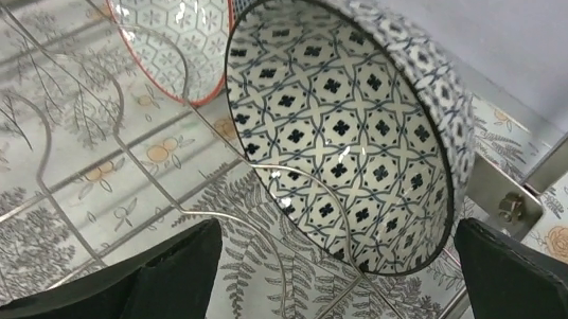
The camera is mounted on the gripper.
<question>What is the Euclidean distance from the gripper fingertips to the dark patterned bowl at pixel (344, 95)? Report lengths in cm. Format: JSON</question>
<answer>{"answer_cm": 8.1}</answer>
